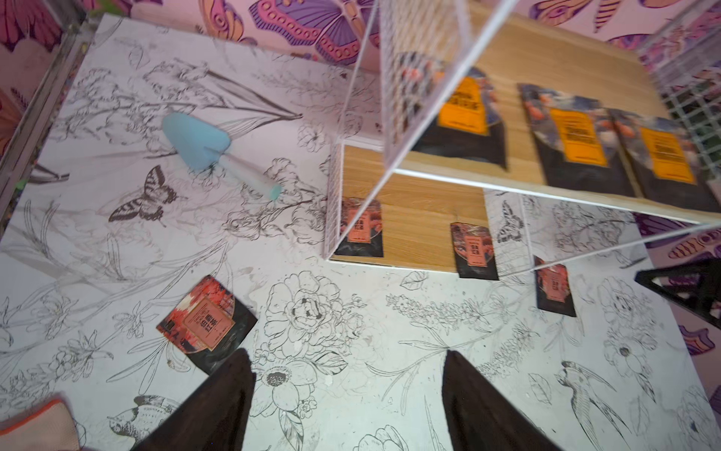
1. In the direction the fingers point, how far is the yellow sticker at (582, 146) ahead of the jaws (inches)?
~5.3 in
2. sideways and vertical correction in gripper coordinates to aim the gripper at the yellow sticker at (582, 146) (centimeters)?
Right: 18.0 cm, then up: 4.8 cm
